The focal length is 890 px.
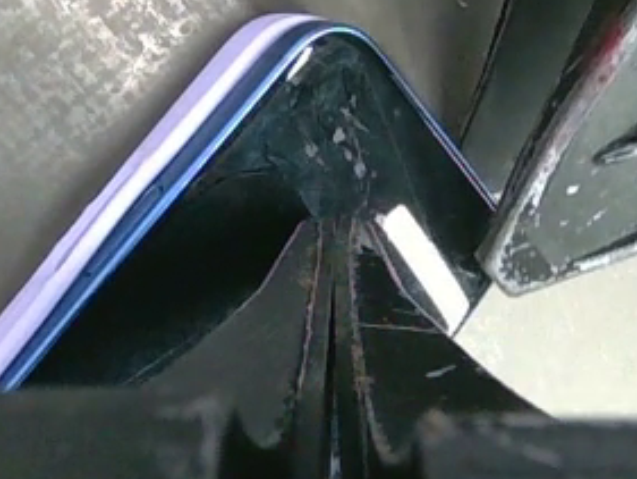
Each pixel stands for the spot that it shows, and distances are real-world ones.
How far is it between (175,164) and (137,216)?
10 millimetres

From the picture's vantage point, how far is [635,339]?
253mm

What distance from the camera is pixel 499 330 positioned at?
8.53 inches

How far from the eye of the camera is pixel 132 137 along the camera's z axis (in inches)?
5.83

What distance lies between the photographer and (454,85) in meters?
0.19

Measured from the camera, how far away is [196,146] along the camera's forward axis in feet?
0.46

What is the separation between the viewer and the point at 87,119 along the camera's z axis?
0.467 ft

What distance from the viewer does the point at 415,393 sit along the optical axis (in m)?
0.08

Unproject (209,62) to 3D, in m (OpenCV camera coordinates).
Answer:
(-0.019, -0.031, 0.151)

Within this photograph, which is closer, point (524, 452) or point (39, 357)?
point (524, 452)

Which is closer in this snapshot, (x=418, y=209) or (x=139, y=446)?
(x=139, y=446)

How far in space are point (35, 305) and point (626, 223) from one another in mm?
102

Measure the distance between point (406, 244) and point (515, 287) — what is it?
0.02 m

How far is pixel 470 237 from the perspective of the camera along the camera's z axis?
0.17m

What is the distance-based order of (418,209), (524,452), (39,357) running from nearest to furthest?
(524,452) → (39,357) → (418,209)

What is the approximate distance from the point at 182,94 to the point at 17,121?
1.12 inches

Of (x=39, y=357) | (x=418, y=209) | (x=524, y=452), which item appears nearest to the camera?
(x=524, y=452)

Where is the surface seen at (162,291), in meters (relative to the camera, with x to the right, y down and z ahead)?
(-0.025, 0.008, 0.143)

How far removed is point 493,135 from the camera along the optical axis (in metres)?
0.19

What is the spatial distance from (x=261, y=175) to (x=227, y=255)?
0.01 meters

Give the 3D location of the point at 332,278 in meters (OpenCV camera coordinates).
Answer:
(0.002, 0.005, 0.117)

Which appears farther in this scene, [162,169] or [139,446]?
[162,169]

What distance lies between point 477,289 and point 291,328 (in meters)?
0.09
